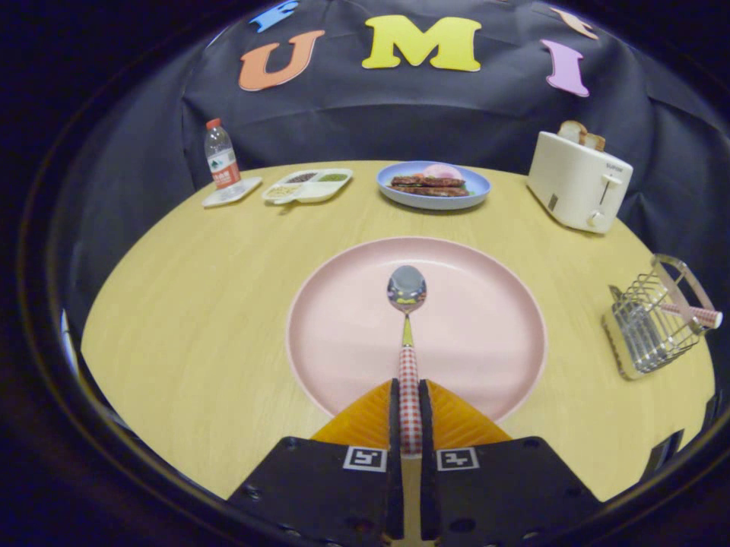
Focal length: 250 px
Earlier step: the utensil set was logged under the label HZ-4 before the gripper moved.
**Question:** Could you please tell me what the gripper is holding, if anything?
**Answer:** The gripper is holding a spoon with a red and white checkered handle.

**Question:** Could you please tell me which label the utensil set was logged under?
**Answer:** The utensil set was logged under the label HZ-4.

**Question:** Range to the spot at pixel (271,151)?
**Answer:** 0.681 m

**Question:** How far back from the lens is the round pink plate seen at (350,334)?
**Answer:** 0.188 m

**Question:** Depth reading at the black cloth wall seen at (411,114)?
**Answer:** 0.541 m

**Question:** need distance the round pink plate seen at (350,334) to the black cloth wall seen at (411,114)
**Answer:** 0.682 m

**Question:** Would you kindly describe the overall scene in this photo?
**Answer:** A gripper reaches over a light wooden table set with a large pink plate, a bottle, a divided tray, a blue dish of food, a white toaster and a wire basket. Behind the table hangs a dark cloth decorated with colourful letters.

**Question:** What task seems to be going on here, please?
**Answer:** Moving a spoon while arranging tableware

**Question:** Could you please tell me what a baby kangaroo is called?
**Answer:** A joey

